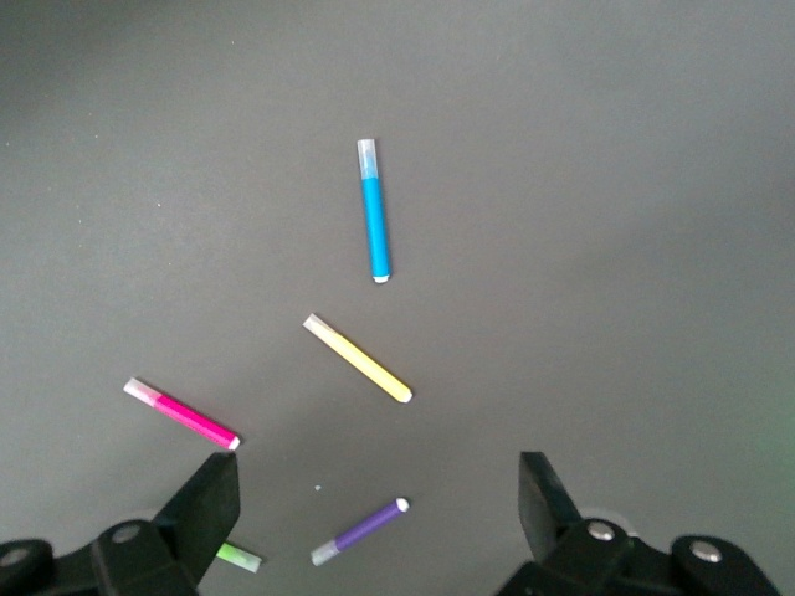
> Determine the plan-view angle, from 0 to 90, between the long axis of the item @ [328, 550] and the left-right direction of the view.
39 degrees
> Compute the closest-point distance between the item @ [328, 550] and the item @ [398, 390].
12 cm
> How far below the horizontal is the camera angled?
75 degrees
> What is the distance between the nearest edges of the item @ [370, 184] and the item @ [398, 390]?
7 cm
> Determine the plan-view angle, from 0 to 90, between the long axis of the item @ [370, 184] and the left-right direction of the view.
84 degrees
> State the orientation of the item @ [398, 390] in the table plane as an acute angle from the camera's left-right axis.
40 degrees
